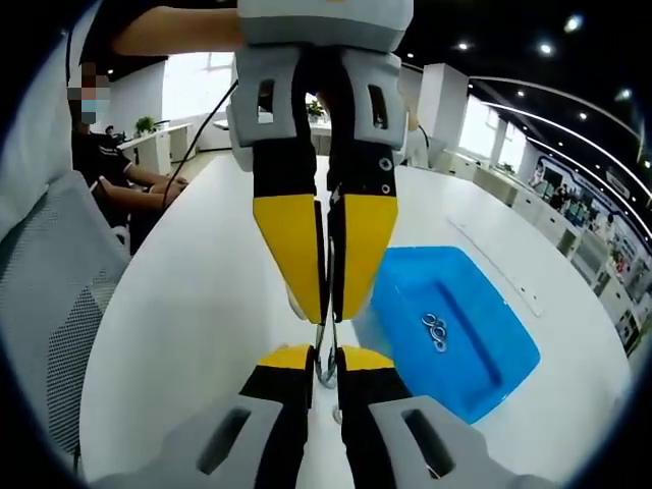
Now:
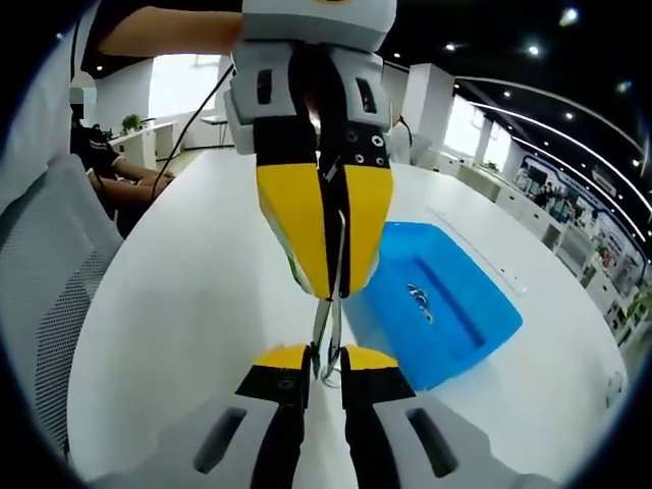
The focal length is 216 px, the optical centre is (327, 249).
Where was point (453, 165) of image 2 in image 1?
[470, 167]
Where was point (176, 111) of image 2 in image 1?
[191, 113]
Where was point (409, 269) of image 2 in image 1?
[428, 296]
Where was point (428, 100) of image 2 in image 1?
[443, 101]
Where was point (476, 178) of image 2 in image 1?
[492, 181]
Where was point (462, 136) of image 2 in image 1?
[477, 136]
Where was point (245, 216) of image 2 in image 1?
[254, 234]
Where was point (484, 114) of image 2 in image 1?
[499, 114]
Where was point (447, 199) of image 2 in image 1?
[467, 208]
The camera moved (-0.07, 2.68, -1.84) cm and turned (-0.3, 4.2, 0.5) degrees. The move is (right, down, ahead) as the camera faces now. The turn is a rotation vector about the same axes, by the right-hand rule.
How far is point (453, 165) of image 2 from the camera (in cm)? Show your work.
In image 1: (470, 167)
Lens distortion: too large to triangulate
Depth by eye: about 261.0 cm
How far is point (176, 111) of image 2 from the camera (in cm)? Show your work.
In image 1: (191, 113)
Lens distortion: too large to triangulate
Depth by eye: about 282.3 cm
